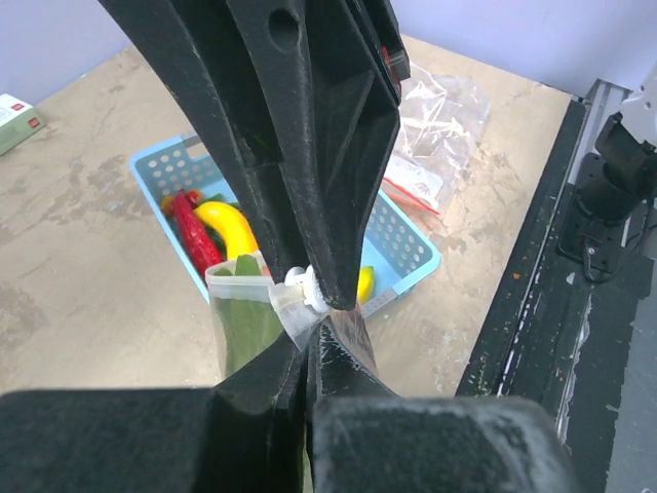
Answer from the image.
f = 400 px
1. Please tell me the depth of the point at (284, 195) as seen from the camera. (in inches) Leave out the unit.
5.0
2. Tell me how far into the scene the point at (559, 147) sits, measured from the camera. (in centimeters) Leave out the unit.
60.3
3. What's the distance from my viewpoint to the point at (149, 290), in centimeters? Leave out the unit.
44.4
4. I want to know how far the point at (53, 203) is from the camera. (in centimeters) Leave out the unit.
49.9
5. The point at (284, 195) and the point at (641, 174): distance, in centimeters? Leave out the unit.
45.6
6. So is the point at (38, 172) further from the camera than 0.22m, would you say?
yes
